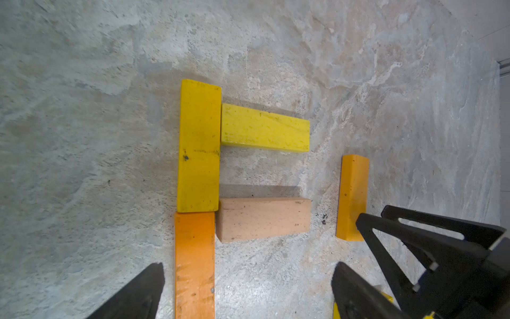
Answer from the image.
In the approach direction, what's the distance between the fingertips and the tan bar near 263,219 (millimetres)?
Looks like 51 millimetres.
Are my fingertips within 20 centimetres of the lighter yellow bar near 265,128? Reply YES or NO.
YES.
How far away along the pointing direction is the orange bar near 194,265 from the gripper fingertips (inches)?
About 0.9 inches, forward only.
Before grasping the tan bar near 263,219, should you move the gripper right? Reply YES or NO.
YES.
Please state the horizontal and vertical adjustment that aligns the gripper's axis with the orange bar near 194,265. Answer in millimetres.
The in-plane displacement from the gripper axis to the orange bar near 194,265 amounts to 38 millimetres to the left and 27 millimetres down.
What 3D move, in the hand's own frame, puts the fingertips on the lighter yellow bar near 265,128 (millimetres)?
You'd move 15 millimetres to the right, 47 millimetres up and 86 millimetres forward.
